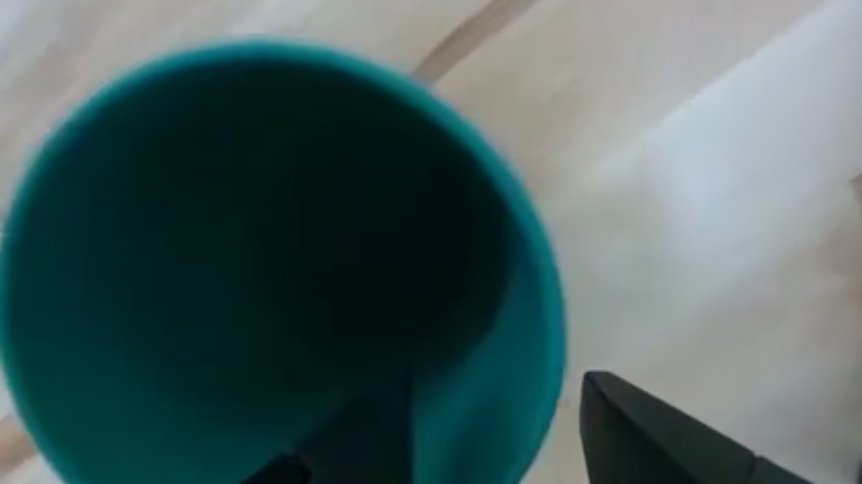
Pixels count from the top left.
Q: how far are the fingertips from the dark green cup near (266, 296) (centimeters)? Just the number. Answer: 8.9
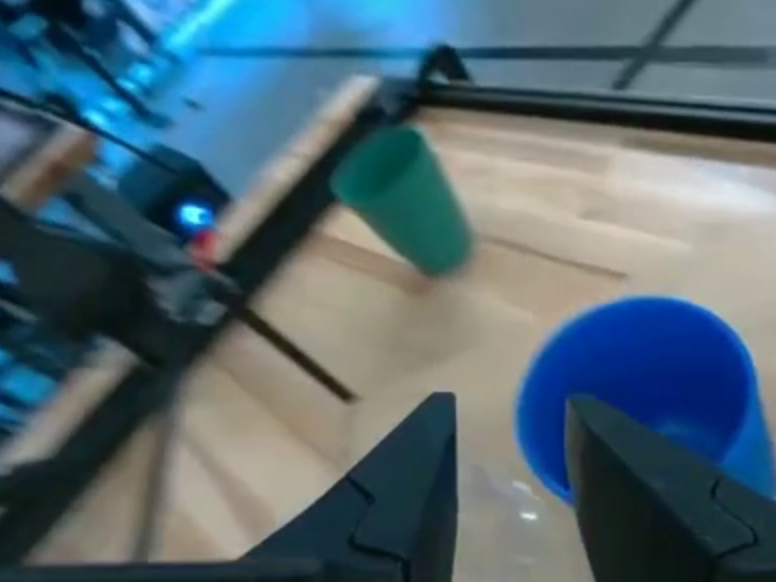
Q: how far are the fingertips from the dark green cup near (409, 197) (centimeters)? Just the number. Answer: 37.3
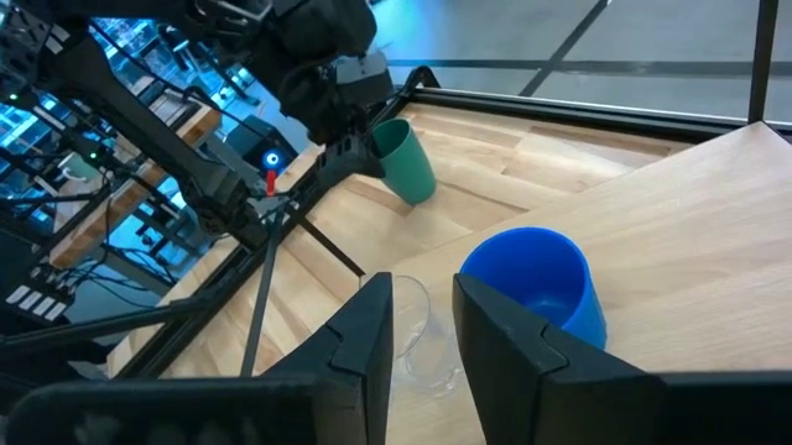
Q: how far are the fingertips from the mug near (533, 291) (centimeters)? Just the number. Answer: 22.8
